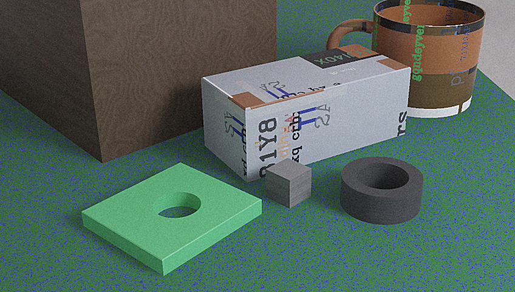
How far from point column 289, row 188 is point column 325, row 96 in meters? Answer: 0.074
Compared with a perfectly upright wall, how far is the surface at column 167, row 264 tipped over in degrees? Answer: 0
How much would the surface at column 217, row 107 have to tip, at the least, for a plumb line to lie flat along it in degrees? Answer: 0
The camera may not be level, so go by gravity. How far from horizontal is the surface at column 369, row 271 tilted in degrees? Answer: 0
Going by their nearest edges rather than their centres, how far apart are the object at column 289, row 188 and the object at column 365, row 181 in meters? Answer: 0.018
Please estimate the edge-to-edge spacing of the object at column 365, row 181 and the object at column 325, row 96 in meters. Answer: 0.038
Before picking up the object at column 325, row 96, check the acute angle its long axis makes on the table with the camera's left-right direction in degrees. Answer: 30
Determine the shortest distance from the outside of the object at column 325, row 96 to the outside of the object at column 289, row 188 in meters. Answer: 0.015
